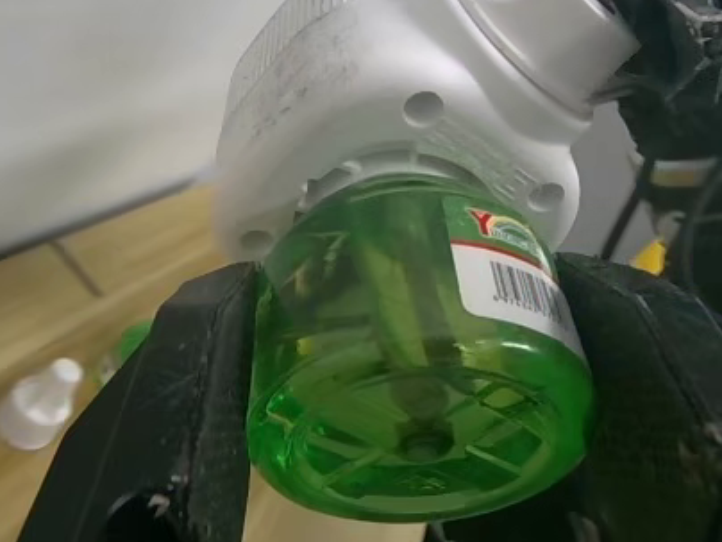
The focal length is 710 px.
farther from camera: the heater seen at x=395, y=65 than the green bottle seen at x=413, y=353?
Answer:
Yep.
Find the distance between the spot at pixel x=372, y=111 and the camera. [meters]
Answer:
About 0.097 m.
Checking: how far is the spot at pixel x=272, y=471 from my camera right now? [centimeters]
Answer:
About 8.9 cm.
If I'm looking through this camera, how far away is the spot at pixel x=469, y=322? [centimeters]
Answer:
About 7.4 cm.
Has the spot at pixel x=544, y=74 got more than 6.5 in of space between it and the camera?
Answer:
Nope.
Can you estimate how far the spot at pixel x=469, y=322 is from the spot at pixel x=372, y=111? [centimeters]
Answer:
About 3.7 cm.
